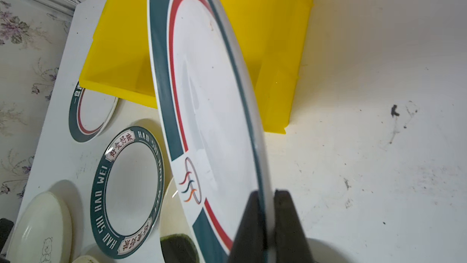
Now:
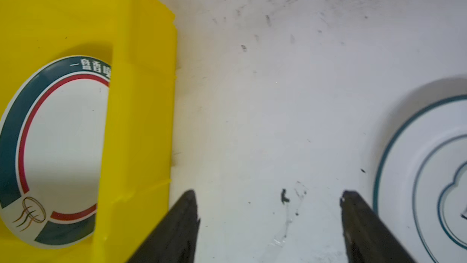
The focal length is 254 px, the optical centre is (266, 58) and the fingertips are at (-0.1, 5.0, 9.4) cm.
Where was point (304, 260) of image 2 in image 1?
[406, 166]
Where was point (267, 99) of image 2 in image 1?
[389, 30]
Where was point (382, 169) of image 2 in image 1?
out of view
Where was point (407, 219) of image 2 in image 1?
out of view
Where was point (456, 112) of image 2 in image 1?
out of view
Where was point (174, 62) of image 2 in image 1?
out of view
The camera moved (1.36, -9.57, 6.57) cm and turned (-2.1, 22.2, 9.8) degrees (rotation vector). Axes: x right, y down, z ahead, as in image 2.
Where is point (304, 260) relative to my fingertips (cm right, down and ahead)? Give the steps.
Same point in image 1: (406, 166)
Lens distortion: small
Without the rotation = (406, 166) rotated by (2.1, -22.2, -9.8) degrees = (308, 128)
Shift in y = 128 - 260 = -132 px
Pixels from centre = 128 - 58 = 70 px
Depth = (focal length × move down - pixels from centre × move ahead) / shift = (254 × (-9.57) - 70 × 6.57) / (-132) = (-2430.78 - 459.9) / (-132) = -2890.68 / (-132) = 21.9 cm
Right of the camera ≈ 3.3 cm
Down from the camera ≈ 16.3 cm
Offset = (right, down, depth) - fingertips = (3.3, 16.3, 21.9) - (-0.1, 5.0, 9.4) = (3.4, 11.3, 12.5) cm
Between the fingers? no
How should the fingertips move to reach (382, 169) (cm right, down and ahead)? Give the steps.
Same point in image 1: out of view, so can't triangulate
Depth by eye ≈ 21.6 cm
Right of the camera ≈ 9.9 cm
Down from the camera ≈ 8.8 cm
Offset = (right, down, depth) - fingertips = (9.9, 8.8, 21.6) - (-0.1, 5.0, 9.4) = (10.0, 3.8, 12.2) cm
Between the fingers? no
